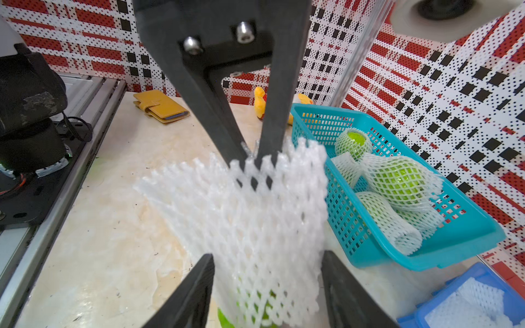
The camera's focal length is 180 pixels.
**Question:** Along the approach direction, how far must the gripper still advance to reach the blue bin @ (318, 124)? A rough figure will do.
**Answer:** 40cm ahead.

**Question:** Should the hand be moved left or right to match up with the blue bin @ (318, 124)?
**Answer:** Right for the blue bin @ (318, 124).

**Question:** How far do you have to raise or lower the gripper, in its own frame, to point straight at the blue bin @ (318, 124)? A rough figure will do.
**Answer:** Move 5cm down.

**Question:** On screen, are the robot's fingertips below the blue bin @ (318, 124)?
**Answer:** Yes.

